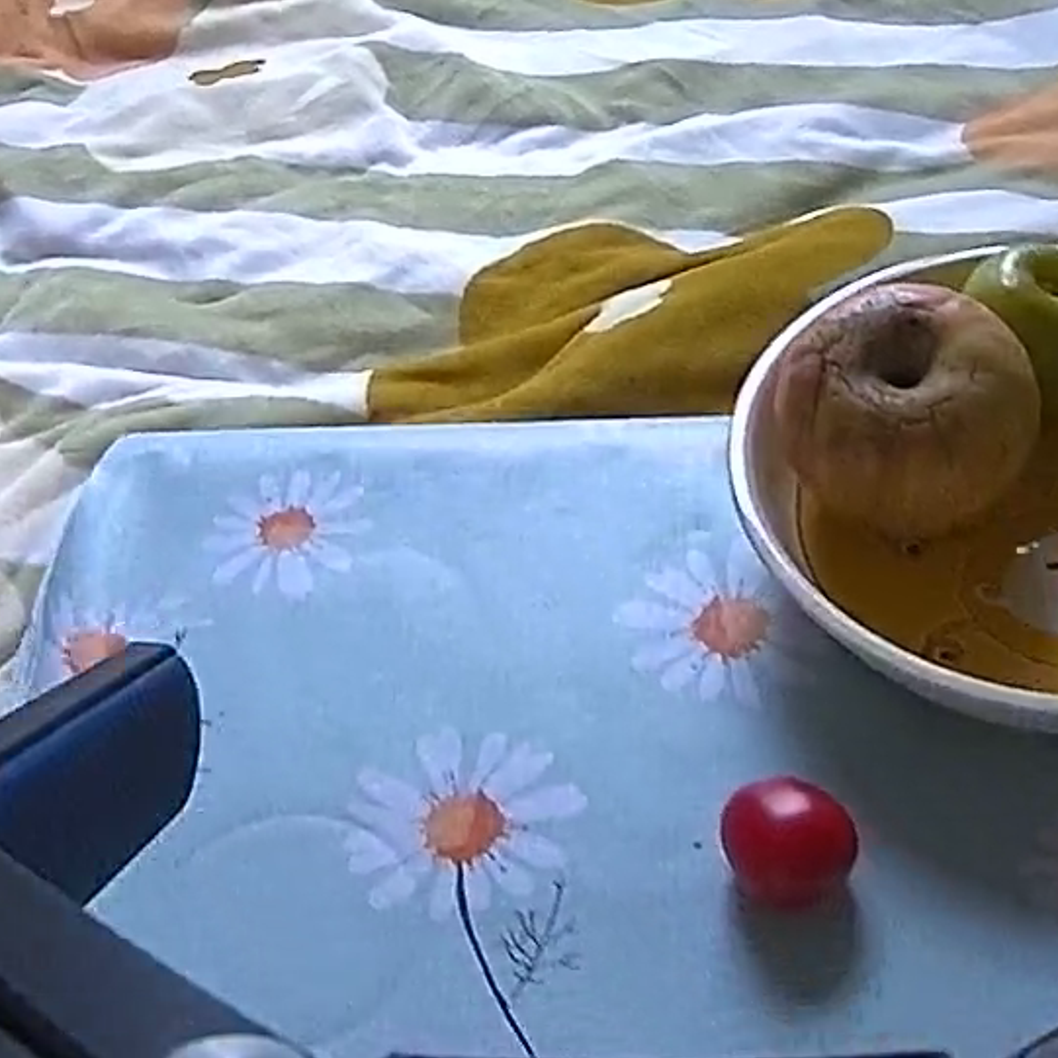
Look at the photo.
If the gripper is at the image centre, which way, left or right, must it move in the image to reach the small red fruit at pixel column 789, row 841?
right
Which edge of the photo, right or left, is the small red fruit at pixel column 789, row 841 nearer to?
right
